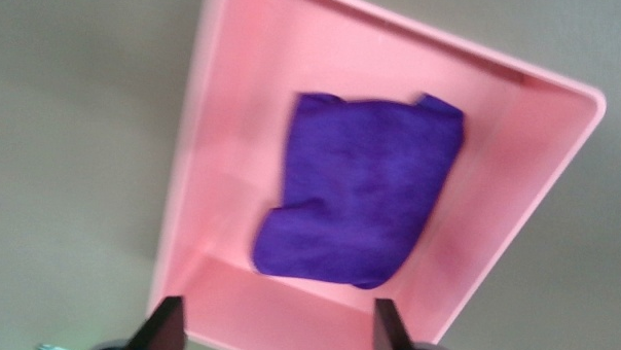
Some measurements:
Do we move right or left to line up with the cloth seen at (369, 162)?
Right
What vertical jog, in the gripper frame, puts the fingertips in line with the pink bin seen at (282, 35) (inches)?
5.9in up
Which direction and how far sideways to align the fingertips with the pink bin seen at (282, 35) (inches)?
0.4in left
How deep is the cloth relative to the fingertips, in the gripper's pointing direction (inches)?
7.7in
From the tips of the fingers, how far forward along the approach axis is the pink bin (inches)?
7.5in
